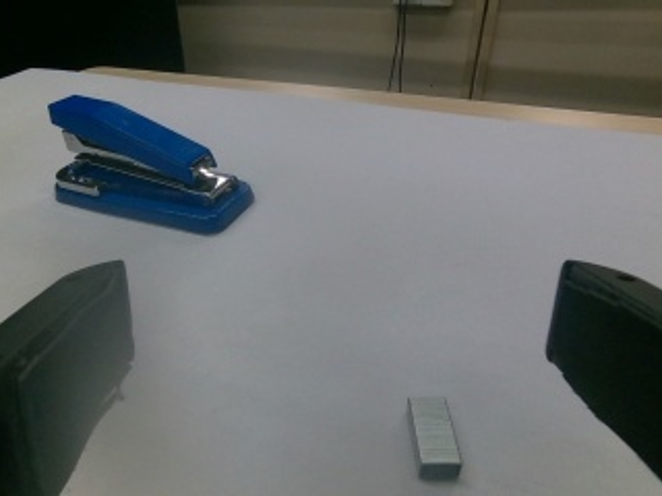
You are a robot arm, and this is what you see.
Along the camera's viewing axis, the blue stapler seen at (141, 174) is 272 millimetres out.
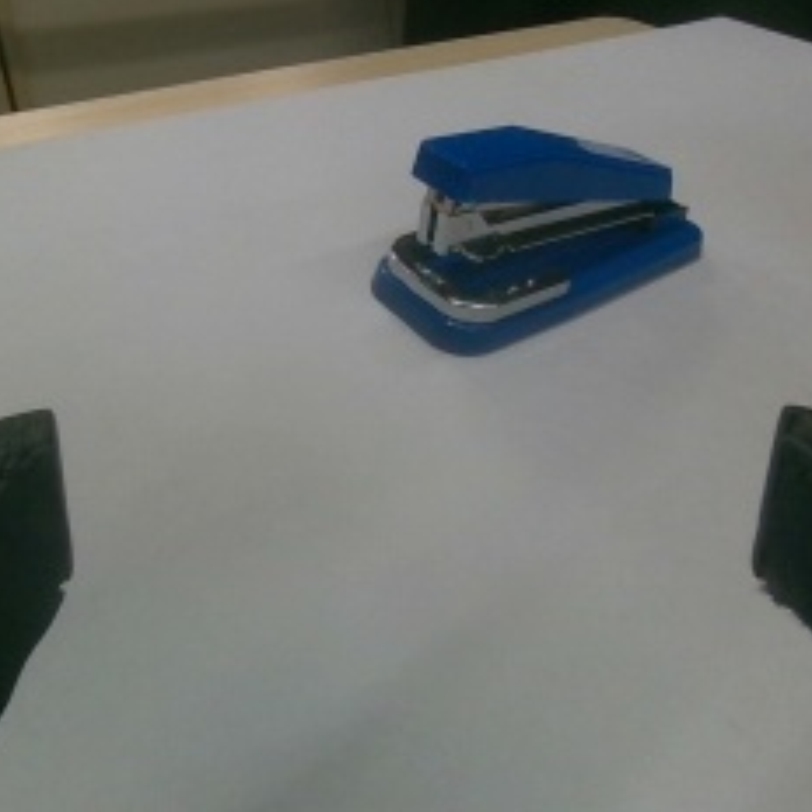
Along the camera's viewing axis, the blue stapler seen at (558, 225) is 268 millimetres out.
